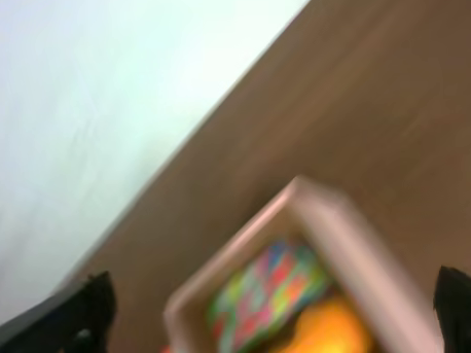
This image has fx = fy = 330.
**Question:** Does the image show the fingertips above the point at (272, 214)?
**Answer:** no

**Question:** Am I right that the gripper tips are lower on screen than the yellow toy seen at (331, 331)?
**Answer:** no

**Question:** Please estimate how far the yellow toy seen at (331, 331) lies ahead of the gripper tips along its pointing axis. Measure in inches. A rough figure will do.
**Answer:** 5 in

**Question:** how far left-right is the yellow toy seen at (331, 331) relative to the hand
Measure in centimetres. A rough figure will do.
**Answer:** 6 cm right

